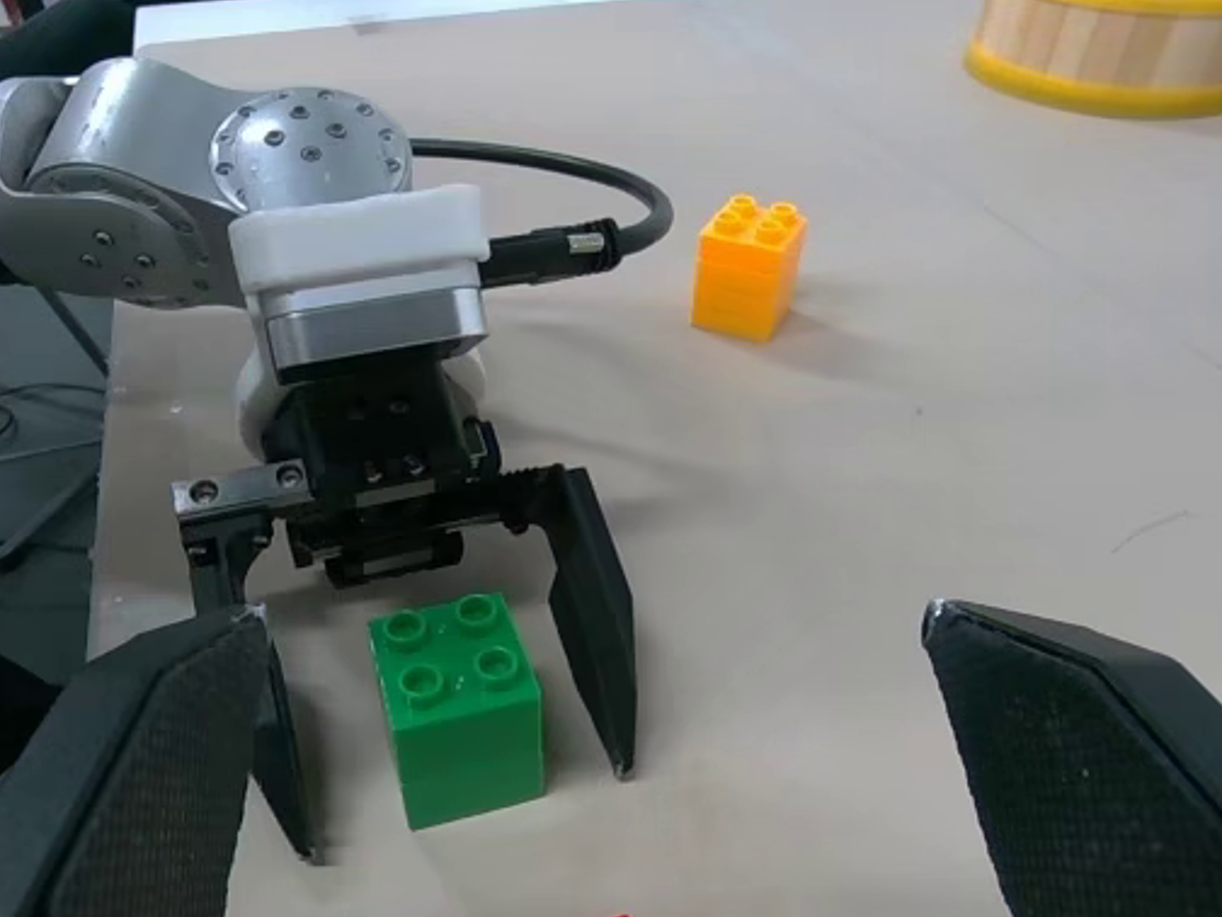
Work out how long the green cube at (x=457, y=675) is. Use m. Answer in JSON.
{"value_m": 0.045}
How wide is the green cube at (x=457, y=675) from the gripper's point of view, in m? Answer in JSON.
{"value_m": 0.029}
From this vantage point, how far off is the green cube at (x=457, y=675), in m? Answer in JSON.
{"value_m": 0.191}
